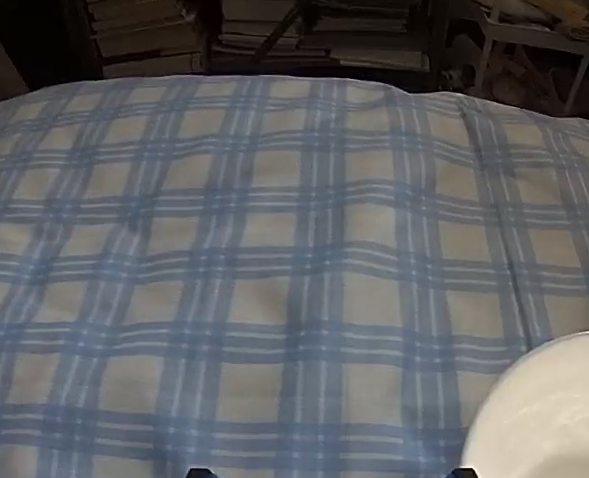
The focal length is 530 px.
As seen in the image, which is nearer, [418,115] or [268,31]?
[418,115]

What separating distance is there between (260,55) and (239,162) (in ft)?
2.050

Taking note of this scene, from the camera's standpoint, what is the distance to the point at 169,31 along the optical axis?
931 millimetres

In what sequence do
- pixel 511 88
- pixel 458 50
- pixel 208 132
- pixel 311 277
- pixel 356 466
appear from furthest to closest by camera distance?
1. pixel 458 50
2. pixel 511 88
3. pixel 208 132
4. pixel 311 277
5. pixel 356 466

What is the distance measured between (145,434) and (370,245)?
15.1cm

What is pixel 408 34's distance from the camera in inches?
38.53

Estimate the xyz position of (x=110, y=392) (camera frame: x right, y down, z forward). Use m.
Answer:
(-0.090, 0.070, 0.234)

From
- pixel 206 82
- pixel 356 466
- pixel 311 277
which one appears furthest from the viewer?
pixel 206 82

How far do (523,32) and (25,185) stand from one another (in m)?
0.725

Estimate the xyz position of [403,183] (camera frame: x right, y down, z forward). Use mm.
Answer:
(65, -35, 317)

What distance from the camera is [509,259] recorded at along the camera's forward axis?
0.942ft

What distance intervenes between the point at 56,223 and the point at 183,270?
0.344 feet

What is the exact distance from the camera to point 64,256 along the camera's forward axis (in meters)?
0.301

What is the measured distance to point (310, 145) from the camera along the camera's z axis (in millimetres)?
345

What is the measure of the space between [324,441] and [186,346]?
0.083 meters

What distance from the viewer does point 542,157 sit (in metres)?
0.336

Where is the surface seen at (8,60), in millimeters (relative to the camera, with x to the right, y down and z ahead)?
(-533, -359, 847)

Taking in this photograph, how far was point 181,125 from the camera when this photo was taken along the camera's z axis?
368 mm

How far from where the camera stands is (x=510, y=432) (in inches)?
7.49

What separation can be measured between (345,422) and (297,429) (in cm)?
2.2

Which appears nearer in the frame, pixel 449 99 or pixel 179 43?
pixel 449 99

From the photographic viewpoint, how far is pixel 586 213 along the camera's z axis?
0.305 metres

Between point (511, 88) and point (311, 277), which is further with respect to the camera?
point (511, 88)
